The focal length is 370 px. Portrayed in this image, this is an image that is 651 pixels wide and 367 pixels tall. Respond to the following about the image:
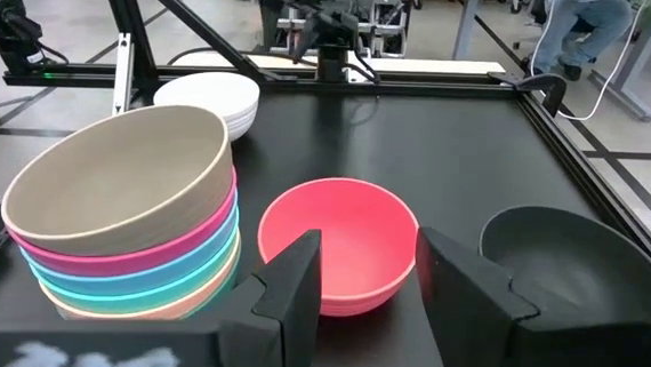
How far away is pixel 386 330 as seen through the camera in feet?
1.12

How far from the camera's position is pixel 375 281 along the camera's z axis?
1.142 feet

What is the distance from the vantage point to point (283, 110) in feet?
2.17

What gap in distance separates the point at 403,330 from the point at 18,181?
0.33 m

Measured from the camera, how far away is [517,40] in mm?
3325

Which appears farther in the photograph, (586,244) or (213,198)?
(586,244)

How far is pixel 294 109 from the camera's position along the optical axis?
0.66 meters

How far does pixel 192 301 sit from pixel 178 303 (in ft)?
0.04

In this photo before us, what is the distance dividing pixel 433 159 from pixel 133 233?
43.4 cm

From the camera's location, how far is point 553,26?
2.37 meters

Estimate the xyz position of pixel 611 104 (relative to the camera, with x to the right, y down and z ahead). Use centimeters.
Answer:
(204.8, -56.4, 256.0)

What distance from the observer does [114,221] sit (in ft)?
1.08

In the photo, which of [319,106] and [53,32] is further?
[53,32]

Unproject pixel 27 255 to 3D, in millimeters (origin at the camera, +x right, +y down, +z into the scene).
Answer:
(-191, 46, 238)

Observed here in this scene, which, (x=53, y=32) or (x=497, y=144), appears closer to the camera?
(x=497, y=144)

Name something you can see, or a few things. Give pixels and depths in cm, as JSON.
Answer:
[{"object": "red bowl", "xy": [340, 245], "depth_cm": 39.6}]

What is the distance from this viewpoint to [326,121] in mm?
632

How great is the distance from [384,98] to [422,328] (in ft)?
1.51
